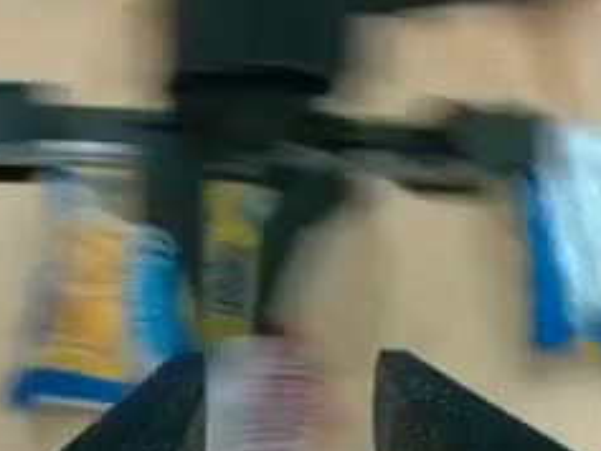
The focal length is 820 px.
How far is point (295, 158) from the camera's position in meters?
0.244

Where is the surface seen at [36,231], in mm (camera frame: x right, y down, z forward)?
(-129, 3, 389)

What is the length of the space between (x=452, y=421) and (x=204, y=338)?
0.162 m

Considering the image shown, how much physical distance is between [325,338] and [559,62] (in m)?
0.244

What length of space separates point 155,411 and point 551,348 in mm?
312

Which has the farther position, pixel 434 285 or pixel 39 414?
pixel 434 285

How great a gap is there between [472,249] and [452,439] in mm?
340

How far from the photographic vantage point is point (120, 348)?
0.319 meters

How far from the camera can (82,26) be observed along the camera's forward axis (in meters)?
0.483

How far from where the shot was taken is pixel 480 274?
0.404 meters

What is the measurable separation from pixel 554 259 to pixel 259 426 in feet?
0.721

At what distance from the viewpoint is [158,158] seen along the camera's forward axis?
23.6 centimetres

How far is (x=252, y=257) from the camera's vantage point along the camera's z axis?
242mm

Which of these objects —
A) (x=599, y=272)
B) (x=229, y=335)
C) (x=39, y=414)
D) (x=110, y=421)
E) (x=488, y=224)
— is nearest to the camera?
(x=110, y=421)

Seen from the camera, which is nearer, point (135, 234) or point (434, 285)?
point (135, 234)

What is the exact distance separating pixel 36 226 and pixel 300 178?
200mm

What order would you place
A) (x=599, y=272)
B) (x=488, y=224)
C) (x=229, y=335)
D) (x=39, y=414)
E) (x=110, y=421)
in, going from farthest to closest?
1. (x=488, y=224)
2. (x=599, y=272)
3. (x=39, y=414)
4. (x=229, y=335)
5. (x=110, y=421)

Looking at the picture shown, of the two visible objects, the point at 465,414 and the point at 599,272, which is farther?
the point at 599,272

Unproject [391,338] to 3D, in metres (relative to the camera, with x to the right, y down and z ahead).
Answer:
(0.040, 0.051, 0.377)

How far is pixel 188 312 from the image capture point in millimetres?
242

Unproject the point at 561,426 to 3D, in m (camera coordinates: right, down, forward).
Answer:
(0.110, 0.086, 0.361)

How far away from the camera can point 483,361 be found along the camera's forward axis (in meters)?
0.376

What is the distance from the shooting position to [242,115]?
239 millimetres
